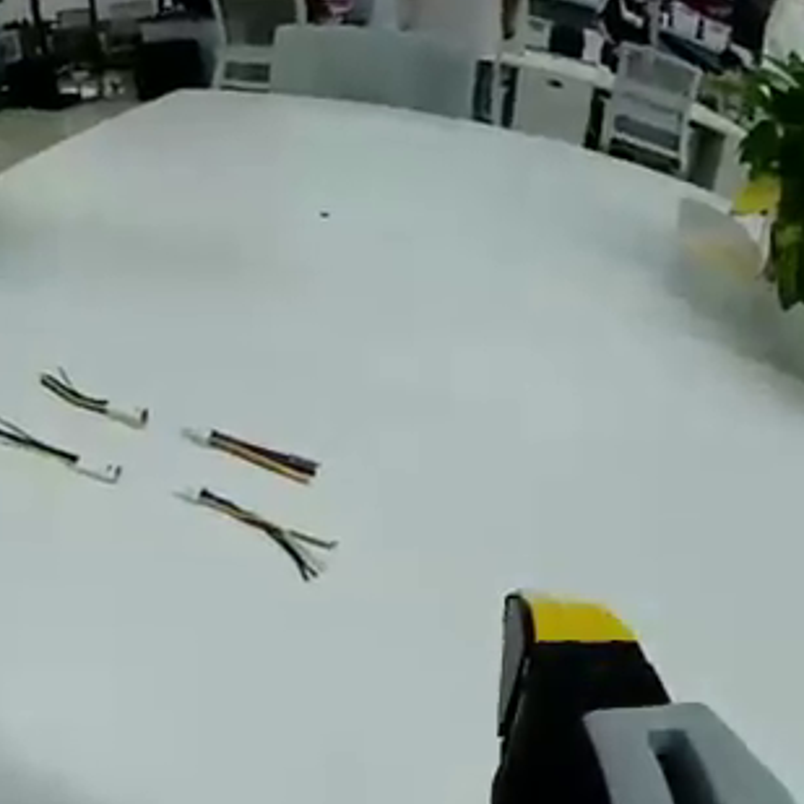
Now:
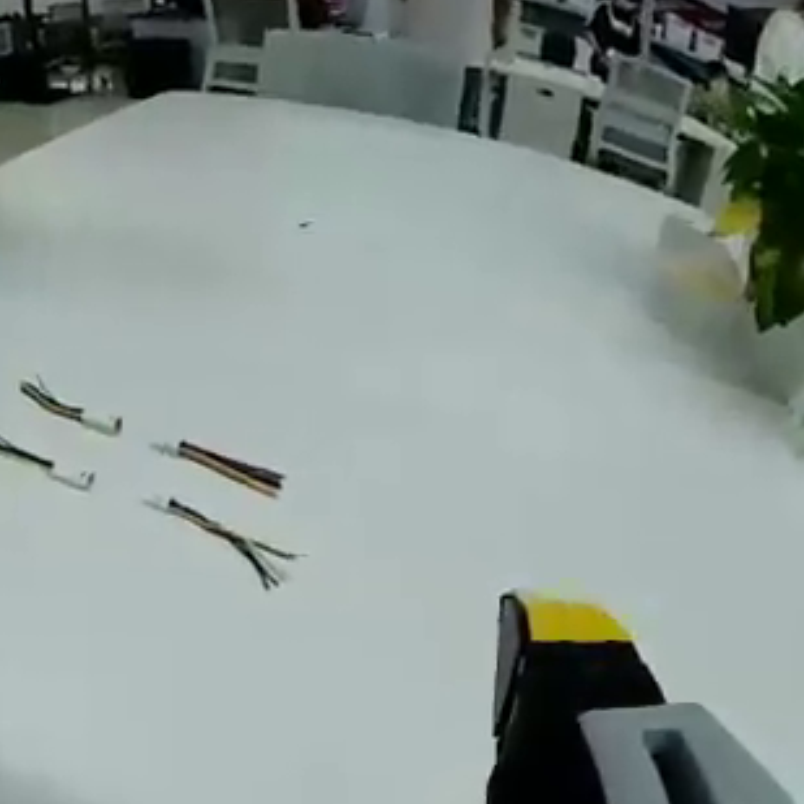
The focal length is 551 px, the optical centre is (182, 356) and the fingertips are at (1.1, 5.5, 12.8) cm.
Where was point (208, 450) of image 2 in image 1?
[239, 439]
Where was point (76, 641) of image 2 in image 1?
[101, 636]
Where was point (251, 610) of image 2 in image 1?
[279, 601]
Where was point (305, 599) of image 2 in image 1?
[337, 590]
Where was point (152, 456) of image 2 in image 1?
[183, 447]
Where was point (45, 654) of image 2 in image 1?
[67, 649]
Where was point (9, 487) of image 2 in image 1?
[31, 481]
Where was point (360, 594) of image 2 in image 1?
[395, 583]
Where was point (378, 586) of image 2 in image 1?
[413, 575]
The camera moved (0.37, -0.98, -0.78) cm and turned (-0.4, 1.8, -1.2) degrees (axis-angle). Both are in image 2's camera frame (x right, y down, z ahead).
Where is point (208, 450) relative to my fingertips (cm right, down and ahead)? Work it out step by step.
Match in image 1: (239, 439)
Lens distortion: small
With the camera's turn undone = (239, 439) rotated by (0.4, -1.8, 1.2) degrees = (220, 436)
Shift in y = 436 - 450 = -14 px
Pixels from centre = 436 - 356 = 80 px
Depth = (focal length * move down - pixels from centre * move ahead) / shift = (551 * (-0.98) - 80 * (-0.78)) / (-14) = (-539.98 - (-62.4)) / (-14) = -477.58 / (-14) = 34.1 cm
Right of the camera = (x - centre x) * depth / focal length = (208 - 182) * 34.1 / 551 = 1.6 cm
Down from the camera = (y - centre y) * depth / focal length = (450 - 356) * 34.1 / 551 = 5.8 cm
Offset = (right, down, depth) - fingertips = (1.6, 5.8, 34.1) - (1.1, 5.5, 12.8) = (0.5, 0.3, 21.3) cm
Would closing now pinch that exact spot? no
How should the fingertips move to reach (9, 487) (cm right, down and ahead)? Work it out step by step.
Match in image 1: (31, 481)
Lens distortion: too large to triangulate
Depth ≈ 32.2 cm
Right of the camera ≈ -10.7 cm
Down from the camera ≈ 8.1 cm
Offset = (right, down, depth) - fingertips = (-10.7, 8.1, 32.2) - (1.1, 5.5, 12.8) = (-11.8, 2.6, 19.4) cm
Would closing now pinch that exact spot? no
